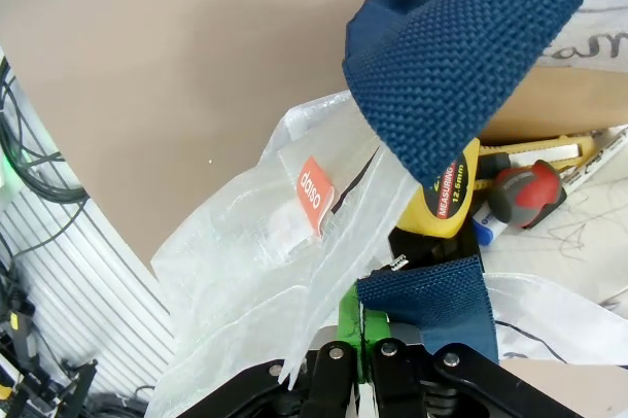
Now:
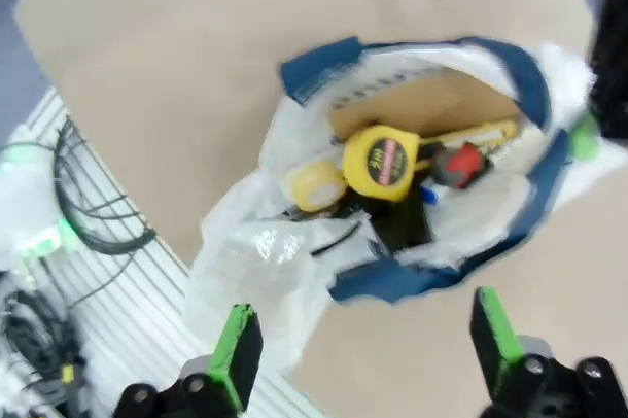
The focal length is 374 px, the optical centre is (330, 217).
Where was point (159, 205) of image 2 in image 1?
[96, 180]
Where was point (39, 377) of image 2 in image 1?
out of view
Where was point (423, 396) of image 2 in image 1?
out of view
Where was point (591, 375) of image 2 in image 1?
on the gripper
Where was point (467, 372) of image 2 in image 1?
hidden
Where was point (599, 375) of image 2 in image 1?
on the gripper
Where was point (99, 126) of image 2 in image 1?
[26, 67]
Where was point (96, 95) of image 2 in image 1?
[25, 24]
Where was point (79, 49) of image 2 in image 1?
out of view
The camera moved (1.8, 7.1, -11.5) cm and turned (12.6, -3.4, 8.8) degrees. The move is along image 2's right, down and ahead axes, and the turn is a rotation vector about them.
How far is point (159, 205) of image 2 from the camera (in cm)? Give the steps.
Match in image 1: (96, 180)
Lens distortion: too large to triangulate
Depth by eye ≈ 38.6 cm
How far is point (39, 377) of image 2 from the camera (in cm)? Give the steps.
Match in image 1: out of view, so can't triangulate
Depth by eye ≈ 55.2 cm
